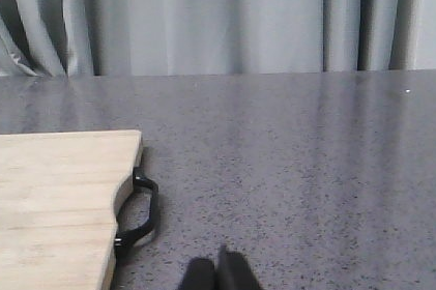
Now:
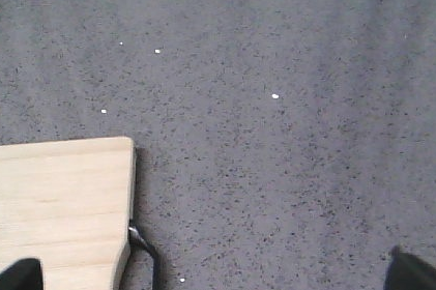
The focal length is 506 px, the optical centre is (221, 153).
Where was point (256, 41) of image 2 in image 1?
[249, 101]
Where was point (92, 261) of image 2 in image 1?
[100, 181]
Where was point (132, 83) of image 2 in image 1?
[143, 118]
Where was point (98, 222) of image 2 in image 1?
[108, 165]
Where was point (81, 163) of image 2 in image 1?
[96, 141]
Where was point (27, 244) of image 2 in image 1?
[44, 175]
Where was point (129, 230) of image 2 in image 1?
[134, 171]
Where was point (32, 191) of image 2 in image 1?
[53, 152]
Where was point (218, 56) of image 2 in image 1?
[217, 107]
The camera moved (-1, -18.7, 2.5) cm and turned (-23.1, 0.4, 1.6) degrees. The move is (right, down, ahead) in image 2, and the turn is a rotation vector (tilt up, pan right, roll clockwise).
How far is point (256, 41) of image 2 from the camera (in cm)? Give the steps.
Same point in image 1: (249, 101)
Lens distortion: small
Without the rotation = (249, 101) rotated by (23.1, -0.4, -1.6) degrees = (244, -128)
Shift in y = -128 − 41 = -169 px
Pixels from centre = -128 − 153 = -281 px
Depth = (focal length × move down − pixels from centre × move ahead) / shift = (506 × (-18.7) − (-281) × 2.5) / (-169) = (-9462.2 − (-702.5)) / (-169) = -8759.7 / (-169) = 51.8 cm
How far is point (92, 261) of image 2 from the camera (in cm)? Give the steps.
Same point in image 1: (100, 181)
Lens distortion: small
Without the rotation = (100, 181) rotated by (23.1, -0.4, -1.6) degrees = (87, -27)
Shift in y = -27 − 261 = -288 px
Pixels from centre = -27 − 153 = -180 px
Depth = (focal length × move down − pixels from centre × move ahead) / shift = (506 × (-18.7) − (-180) × 2.5) / (-288) = (-9462.2 − (-450)) / (-288) = -9012.2 / (-288) = 31.3 cm
